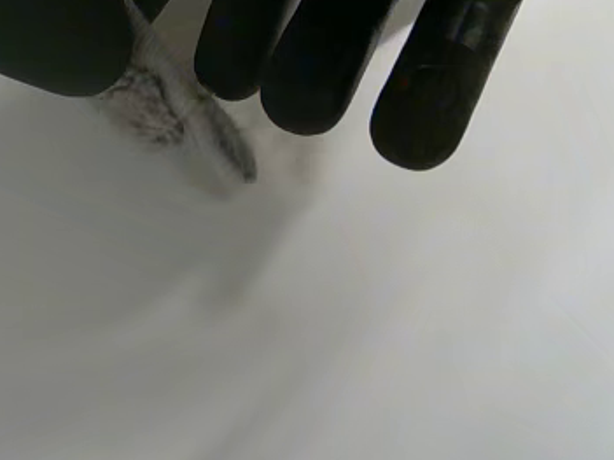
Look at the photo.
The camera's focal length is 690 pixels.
camera depth of pixel (44,450) (centimetres):
18.2
range delta pixel (600,128) minus pixel (121,331) (centimetres):
10.3
3D distance between pixel (291,329) and pixel (97,308) (centimetres):
5.9
pixel (97,308) depth from viewpoint (centimetres):
19.1
